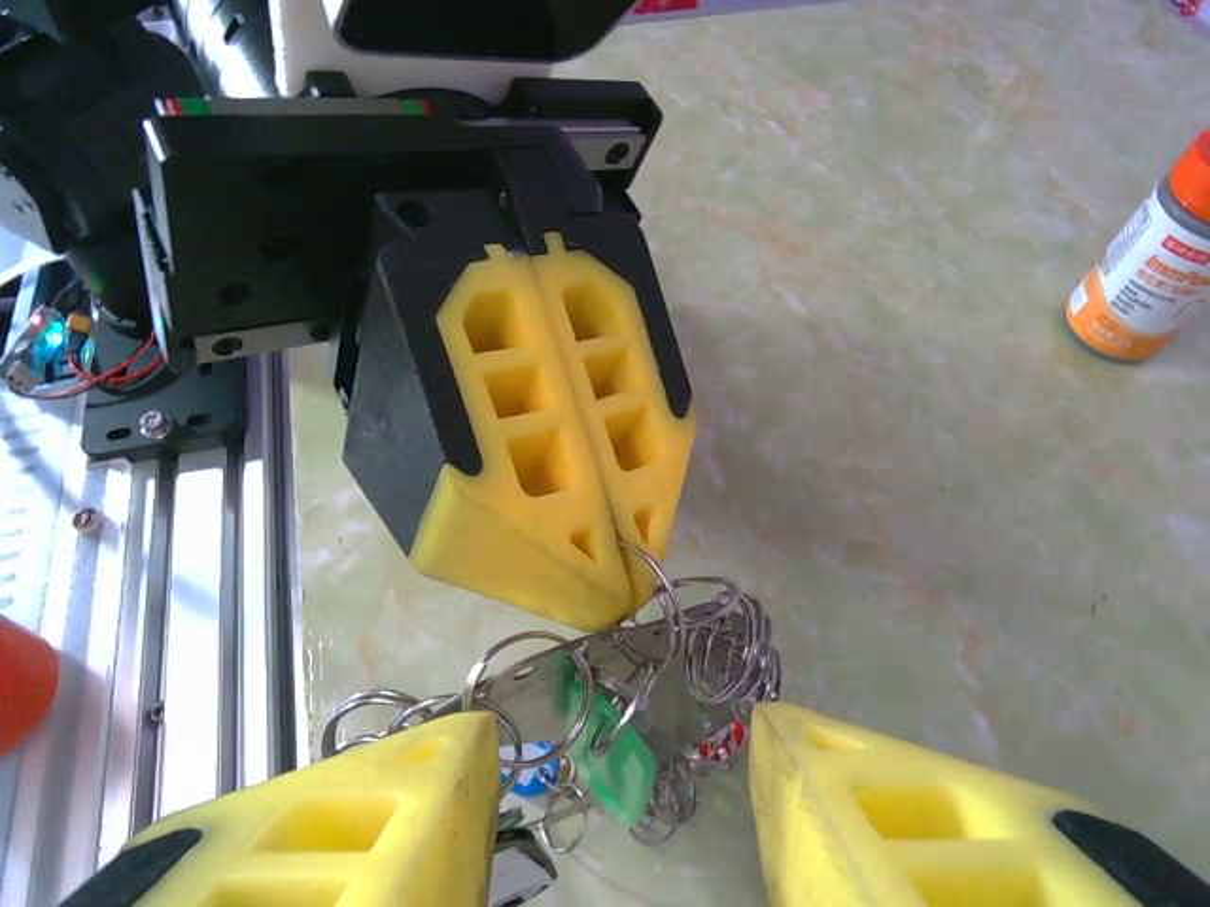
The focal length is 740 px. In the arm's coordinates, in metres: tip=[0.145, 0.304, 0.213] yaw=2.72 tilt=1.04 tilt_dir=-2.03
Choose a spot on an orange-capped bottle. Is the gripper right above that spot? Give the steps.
Orange-capped bottle: at (1148, 284)
Going straight down, the gripper lands at: (597, 880)
Offset right in the picture ≈ 0.266 m
Offset up in the picture ≈ 0.241 m
Picture right, in the arm's axes = (cos(yaw), sin(yaw)) = (cos(2.72), sin(2.72)) = (-0.912, 0.409)
Picture up, in the arm's axes = (-sin(yaw), cos(yaw)) = (-0.409, -0.912)
Move = offset right × picture right + offset up × picture up = 0.266 × (-0.912, 0.409) + 0.241 × (-0.409, -0.912) = (-0.341, -0.111) m
Goal = tip + move = (0.145, 0.304) + (-0.341, -0.111) = (-0.196, 0.193) m
Length of the move = √((-0.341)² + (-0.111)²) = 0.359 m
Lined up (within 0.02 m)? 0.359 ≥ 0.02, so no
